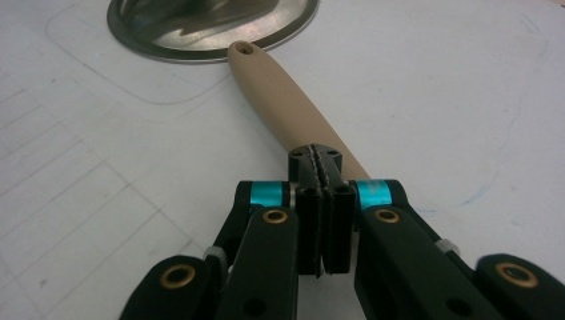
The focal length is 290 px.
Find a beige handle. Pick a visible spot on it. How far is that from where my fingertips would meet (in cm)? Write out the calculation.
Where the fingertips would meet: pixel (305, 176), depth ≈ 11.2 cm
Beige handle: pixel (289, 114), depth ≈ 11.3 cm
Ahead = object depth - fingertip depth = 11.3 - 11.2 = 0.1 cm
Right of the fingertips ≈ -0.6 cm
Down from the fingertips ≈ -2.4 cm
Total distance = √(ahead² + right² + down²) = √(0.1² + (-0.6)² + (-2.4)²) = 2.5 cm
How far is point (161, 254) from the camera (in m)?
0.104
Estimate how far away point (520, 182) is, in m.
0.117
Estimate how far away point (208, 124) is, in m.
0.138
